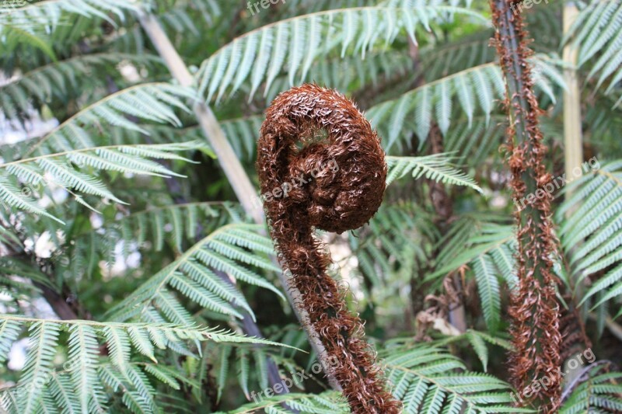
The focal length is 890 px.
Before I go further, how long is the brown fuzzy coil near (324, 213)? approximately 10 inches
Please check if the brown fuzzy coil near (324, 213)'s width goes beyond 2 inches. yes
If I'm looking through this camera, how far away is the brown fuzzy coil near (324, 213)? approximately 27 inches
